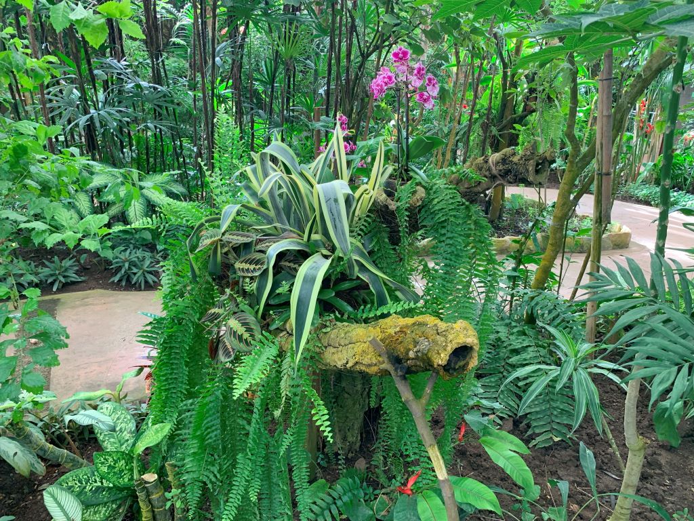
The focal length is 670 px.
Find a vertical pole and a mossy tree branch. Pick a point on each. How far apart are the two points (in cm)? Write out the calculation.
Vertical pole: at (600, 180), depth ≈ 324.3 cm
Mossy tree branch: at (589, 153), depth ≈ 340.7 cm
Gap in the image plane ≈ 15.3 cm
Depth gap = 340.7 - 324.3 = 16.4 cm
Total distance = √(gap in the image plane² + depth gap²) = √(15.3² + 16.4²) = 22.4 cm
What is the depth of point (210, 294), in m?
2.55
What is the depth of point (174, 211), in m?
2.56
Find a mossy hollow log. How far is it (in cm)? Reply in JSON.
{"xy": [402, 344], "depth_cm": 206.2}
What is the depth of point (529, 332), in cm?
348.2
